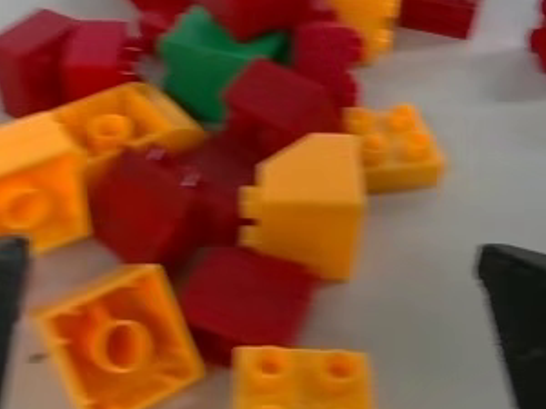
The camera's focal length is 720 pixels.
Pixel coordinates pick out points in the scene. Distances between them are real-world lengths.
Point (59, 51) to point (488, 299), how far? 0.192 meters
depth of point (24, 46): 0.240 meters
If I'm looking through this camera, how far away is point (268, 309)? 0.177 meters
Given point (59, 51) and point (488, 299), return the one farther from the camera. point (59, 51)
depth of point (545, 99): 0.270 meters
